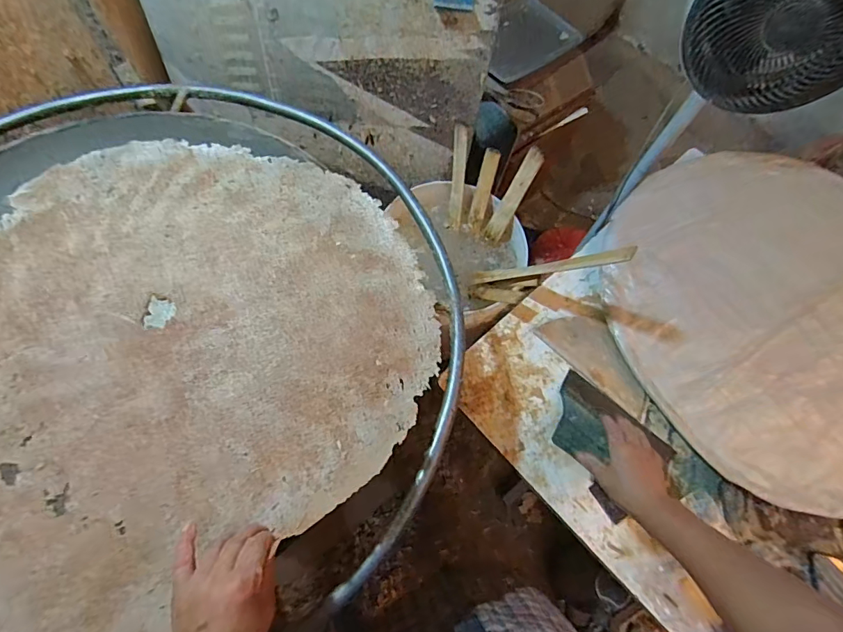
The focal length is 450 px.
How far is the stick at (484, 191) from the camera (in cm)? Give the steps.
Endpoints: (494, 149), (473, 231)
Actual span ≈ 16.1 cm
Span in the image = √((494 - 473)² + (231 - 149)²) = 85 px
Distance = focal length × actual span / span in the image = 450 × 16.1 / 85 = 85.2 cm
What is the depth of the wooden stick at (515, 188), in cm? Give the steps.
Endpoints: (538, 148), (490, 239)
Actual span ≈ 19.4 cm
Span in the image = √((538 - 490)² + (239 - 148)²) = 103 px
Distance = focal length × actual span / span in the image = 450 × 19.4 / 103 = 84.8 cm
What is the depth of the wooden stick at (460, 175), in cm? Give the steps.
Endpoints: (462, 124), (454, 228)
Actual span ≈ 20.0 cm
Span in the image = √((462 - 454)² + (228 - 124)²) = 104 px
Distance = focal length × actual span / span in the image = 450 × 20.0 / 104 = 86.5 cm
